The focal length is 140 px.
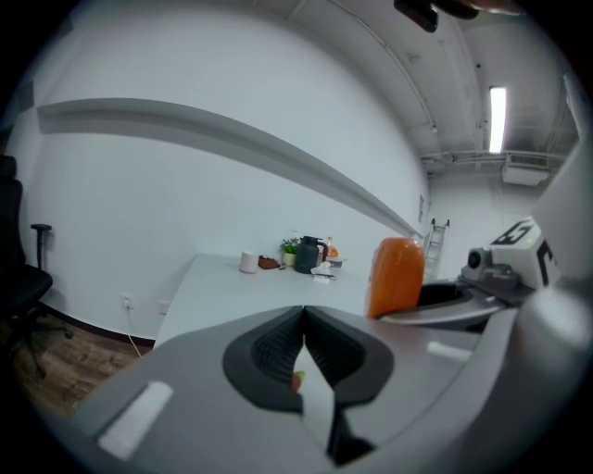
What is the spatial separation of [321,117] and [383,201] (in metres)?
1.019

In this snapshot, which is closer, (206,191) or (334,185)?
(206,191)

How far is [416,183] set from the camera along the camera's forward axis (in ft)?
6.743

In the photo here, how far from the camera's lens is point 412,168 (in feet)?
6.240

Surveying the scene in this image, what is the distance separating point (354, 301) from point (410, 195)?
7.539 ft

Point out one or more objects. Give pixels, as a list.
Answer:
- food (395, 277)

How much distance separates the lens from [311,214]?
1044mm

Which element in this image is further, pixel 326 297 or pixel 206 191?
pixel 206 191

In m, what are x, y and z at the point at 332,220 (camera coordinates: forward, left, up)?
(1.170, -0.289, 0.133)

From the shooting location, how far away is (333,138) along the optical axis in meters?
0.885

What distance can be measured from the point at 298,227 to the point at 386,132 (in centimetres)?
169.0

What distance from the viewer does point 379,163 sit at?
125.5 centimetres

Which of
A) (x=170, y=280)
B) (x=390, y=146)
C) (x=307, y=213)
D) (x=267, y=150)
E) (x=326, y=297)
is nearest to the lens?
(x=326, y=297)

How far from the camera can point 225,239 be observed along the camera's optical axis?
747 mm

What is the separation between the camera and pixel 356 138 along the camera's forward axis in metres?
1.024

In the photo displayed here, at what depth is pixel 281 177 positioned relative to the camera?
873 mm

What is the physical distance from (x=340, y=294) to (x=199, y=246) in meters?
0.758

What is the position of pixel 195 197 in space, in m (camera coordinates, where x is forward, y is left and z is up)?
(0.630, 0.540, 0.205)
